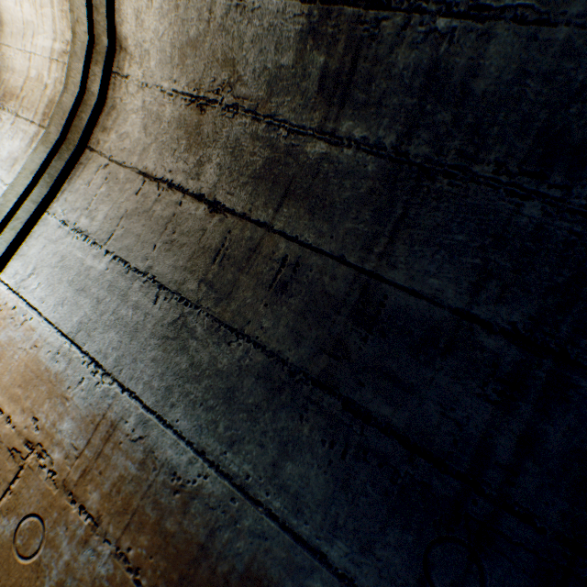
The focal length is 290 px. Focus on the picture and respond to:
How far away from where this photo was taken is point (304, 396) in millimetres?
790

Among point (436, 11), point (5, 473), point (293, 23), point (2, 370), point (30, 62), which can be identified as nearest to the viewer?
point (436, 11)

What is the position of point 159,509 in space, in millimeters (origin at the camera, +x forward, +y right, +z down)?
(805, -368, 592)

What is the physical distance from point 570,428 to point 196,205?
1.19 m

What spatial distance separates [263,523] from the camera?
2.40 ft

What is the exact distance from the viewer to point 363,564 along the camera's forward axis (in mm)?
658

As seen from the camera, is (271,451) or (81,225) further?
(81,225)

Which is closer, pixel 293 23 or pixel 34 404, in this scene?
pixel 293 23

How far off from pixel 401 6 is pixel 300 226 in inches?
23.1

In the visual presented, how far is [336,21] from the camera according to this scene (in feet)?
2.64

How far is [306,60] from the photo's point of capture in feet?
2.87

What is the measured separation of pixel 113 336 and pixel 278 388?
617 millimetres

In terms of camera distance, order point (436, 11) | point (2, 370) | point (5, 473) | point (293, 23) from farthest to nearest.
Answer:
point (2, 370) > point (5, 473) > point (293, 23) > point (436, 11)

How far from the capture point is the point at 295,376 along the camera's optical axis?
0.81 meters

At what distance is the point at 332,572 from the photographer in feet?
2.19

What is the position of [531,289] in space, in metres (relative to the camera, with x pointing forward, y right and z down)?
(0.69, 0.56, -0.01)

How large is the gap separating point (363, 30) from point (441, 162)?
0.41 m

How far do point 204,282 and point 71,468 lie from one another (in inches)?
27.4

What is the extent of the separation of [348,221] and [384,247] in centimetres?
13

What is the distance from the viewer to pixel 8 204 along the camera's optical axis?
125 centimetres

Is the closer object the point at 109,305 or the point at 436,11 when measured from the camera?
the point at 436,11

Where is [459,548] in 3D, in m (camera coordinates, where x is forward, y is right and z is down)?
(0.62, 0.35, 0.54)

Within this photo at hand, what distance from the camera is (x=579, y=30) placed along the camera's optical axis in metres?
0.60
